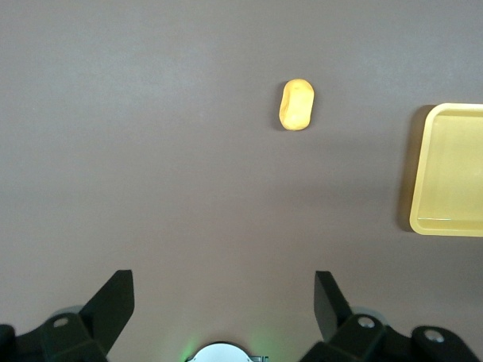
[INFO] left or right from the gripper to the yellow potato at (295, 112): right
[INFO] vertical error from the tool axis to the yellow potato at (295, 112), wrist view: 13.9 cm up
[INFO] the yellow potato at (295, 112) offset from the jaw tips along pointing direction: 39.2 cm
